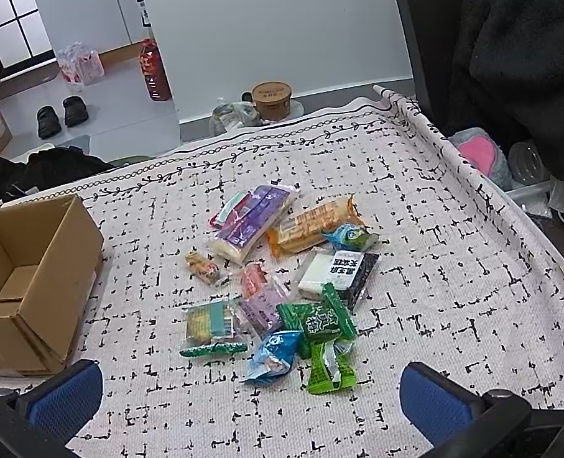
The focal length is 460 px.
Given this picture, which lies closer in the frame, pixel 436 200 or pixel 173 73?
pixel 436 200

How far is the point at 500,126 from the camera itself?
543 millimetres

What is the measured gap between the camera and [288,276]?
49.4 cm

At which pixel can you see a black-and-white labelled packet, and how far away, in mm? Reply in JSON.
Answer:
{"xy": [338, 272], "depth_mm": 443}

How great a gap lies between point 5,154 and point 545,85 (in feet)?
7.191

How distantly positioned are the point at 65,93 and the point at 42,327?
2.364m

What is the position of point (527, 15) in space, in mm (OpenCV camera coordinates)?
(284, -247, 439)

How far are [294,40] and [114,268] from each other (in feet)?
4.071

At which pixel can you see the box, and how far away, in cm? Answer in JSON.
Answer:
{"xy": [13, 288], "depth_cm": 53.7}

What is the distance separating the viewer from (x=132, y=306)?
0.492 meters

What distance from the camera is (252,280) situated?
0.467 metres

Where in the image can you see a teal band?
(212,325)

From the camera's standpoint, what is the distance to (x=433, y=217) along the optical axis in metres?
0.499

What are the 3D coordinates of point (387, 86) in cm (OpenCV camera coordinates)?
(40.4, -54.0, 167.7)

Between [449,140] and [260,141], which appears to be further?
[260,141]

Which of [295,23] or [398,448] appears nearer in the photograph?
[398,448]

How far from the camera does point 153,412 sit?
375 mm

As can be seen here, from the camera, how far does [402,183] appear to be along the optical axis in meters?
0.554

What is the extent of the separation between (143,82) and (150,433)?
2119mm

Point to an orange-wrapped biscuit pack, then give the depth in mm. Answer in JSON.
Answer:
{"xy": [313, 225], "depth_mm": 498}

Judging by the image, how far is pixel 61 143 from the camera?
6.060 ft

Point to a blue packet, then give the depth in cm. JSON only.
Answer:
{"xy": [273, 353], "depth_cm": 38.8}

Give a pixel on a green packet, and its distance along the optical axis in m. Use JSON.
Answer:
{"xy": [329, 371], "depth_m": 0.368}
